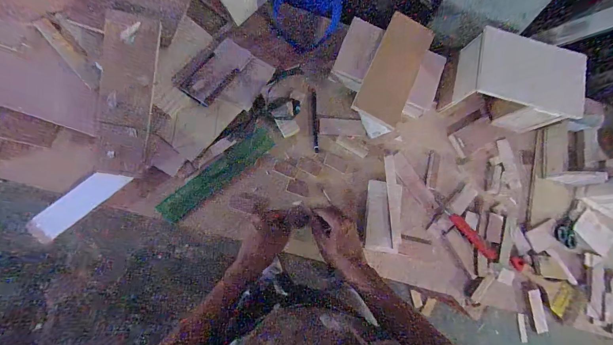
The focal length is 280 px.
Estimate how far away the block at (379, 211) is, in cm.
55.7
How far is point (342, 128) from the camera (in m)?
0.58
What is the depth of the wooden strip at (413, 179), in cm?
58.1
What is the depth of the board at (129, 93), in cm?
47.1
